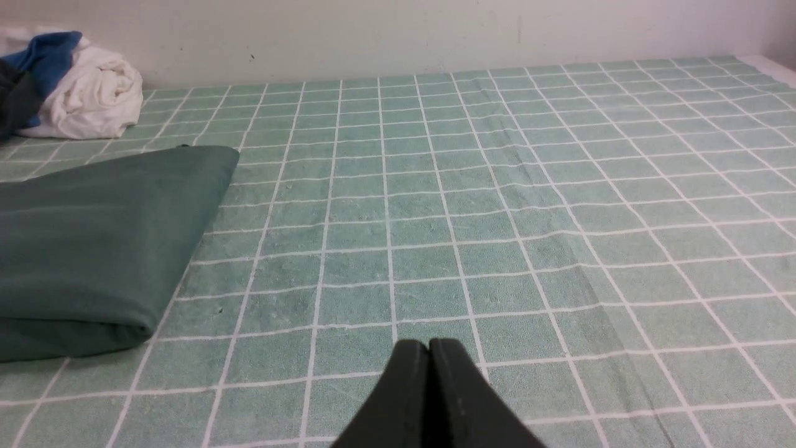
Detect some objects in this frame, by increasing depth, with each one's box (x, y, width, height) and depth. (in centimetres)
dark green folded cloth: [0, 146, 239, 216], 33.1 cm
black cloth: [0, 59, 44, 83], 59.7 cm
white cloth: [17, 37, 126, 102], 64.9 cm
blue cloth: [0, 31, 82, 97], 65.0 cm
white cloth: [0, 26, 67, 30], 68.1 cm

